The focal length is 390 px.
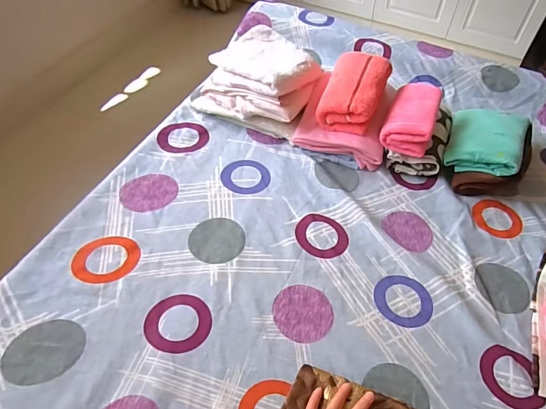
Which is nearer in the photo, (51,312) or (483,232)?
(51,312)

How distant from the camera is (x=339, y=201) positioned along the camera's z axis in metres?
0.714

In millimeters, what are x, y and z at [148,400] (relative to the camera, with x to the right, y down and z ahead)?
(-159, 257, 510)

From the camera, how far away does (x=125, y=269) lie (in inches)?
25.24

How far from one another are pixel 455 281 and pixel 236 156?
1.563 ft

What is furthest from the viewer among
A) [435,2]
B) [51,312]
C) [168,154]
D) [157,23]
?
[157,23]

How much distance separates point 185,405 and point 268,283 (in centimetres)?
20.6

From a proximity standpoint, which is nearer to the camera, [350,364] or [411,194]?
[350,364]

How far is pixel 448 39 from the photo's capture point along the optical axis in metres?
1.641

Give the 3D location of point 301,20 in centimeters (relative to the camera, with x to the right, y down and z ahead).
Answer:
(8.2, -47.7, 104.3)

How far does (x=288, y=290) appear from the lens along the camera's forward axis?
60.8 cm

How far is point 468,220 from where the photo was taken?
2.216ft

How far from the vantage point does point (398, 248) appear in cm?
63.7

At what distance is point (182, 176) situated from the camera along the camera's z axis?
2.518 ft

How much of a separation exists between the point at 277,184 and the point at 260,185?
33 mm

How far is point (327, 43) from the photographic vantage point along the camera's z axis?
1.019m

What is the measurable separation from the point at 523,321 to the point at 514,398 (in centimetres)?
13.4

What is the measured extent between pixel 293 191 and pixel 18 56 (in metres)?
1.289

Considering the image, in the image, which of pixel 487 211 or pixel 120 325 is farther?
pixel 487 211

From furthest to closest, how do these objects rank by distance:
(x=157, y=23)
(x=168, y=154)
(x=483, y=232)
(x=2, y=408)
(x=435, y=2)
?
(x=157, y=23), (x=435, y=2), (x=168, y=154), (x=483, y=232), (x=2, y=408)

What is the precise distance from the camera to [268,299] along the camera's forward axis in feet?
1.962

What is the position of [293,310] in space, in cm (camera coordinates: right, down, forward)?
(3.4, 16.4, 58.5)

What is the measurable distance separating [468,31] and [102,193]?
1.590m
